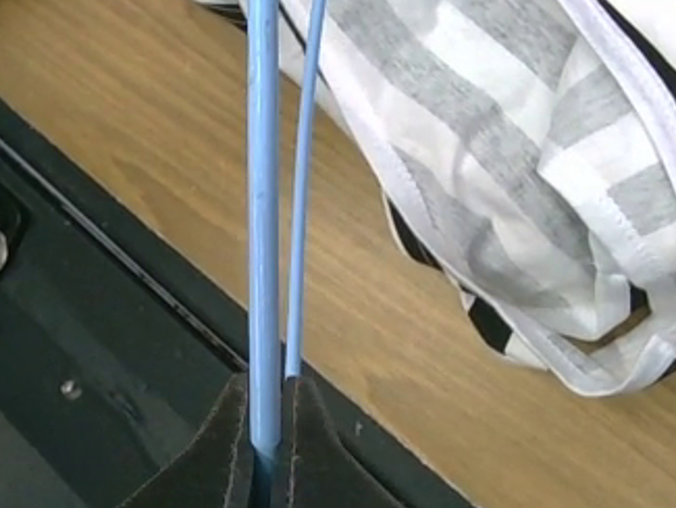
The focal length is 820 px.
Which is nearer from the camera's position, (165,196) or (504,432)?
(504,432)

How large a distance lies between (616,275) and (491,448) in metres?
0.108

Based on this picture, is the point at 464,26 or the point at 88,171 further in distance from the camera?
the point at 88,171

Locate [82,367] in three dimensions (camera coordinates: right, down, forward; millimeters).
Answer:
(-147, 65, 462)

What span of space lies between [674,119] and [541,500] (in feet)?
0.565

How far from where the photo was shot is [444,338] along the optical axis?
1.215ft

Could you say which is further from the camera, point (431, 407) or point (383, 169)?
point (431, 407)

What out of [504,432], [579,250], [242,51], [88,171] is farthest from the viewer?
[88,171]

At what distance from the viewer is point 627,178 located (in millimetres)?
271

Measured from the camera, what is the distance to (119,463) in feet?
1.472

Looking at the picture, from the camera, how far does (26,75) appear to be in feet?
1.597

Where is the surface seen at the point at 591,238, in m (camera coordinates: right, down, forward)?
(0.087, -0.005, 0.285)

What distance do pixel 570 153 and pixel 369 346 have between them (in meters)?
0.148

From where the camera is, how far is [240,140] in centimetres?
41.9

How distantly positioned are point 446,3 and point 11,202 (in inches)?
11.59

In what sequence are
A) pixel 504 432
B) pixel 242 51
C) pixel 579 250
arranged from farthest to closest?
pixel 242 51, pixel 504 432, pixel 579 250

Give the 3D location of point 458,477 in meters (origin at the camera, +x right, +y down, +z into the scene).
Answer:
(0.054, 0.101, 0.366)

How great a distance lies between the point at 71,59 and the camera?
47.1 centimetres

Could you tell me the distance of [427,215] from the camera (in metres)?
0.316

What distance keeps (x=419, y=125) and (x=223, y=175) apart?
14.0cm

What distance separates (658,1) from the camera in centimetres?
27.6

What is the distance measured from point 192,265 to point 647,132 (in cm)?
24.8

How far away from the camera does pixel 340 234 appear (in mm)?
394
